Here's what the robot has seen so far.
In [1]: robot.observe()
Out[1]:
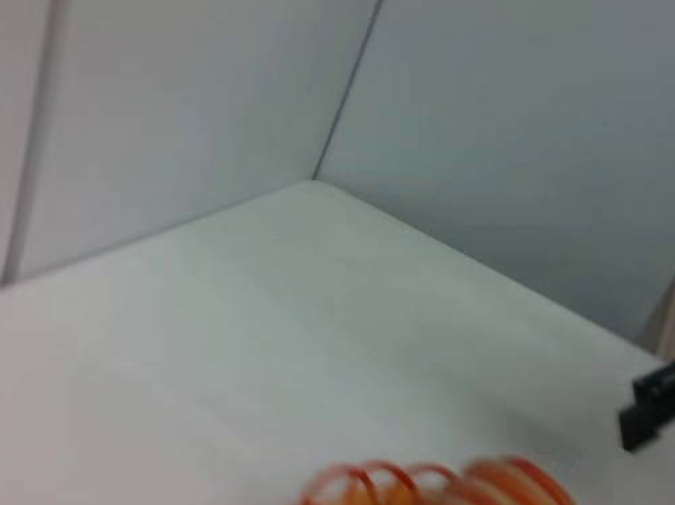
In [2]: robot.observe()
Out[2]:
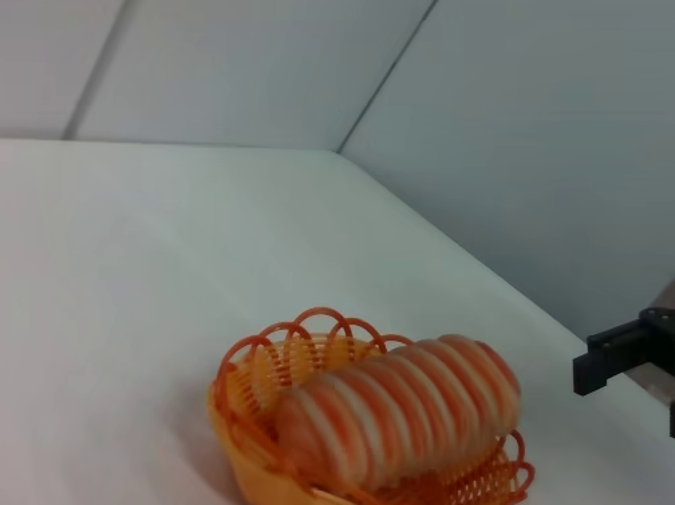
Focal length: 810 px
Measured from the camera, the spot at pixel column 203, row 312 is 18.6 in away.
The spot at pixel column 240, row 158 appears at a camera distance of 28.7 in.
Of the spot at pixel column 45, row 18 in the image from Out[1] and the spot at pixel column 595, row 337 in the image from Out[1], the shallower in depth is the spot at pixel column 45, row 18 in the image from Out[1].
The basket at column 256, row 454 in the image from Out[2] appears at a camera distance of 13.0 in.
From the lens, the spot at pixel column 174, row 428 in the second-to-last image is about 17.1 in away.
